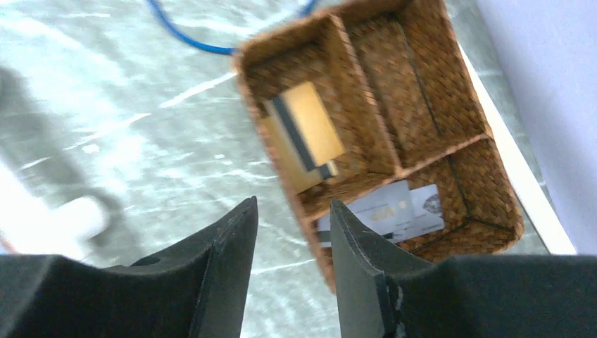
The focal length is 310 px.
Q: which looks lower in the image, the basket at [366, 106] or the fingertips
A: the fingertips
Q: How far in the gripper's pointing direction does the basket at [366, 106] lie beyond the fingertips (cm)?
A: approximately 13.3 cm
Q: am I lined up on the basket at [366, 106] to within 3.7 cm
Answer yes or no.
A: no
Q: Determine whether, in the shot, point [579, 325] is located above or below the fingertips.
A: below
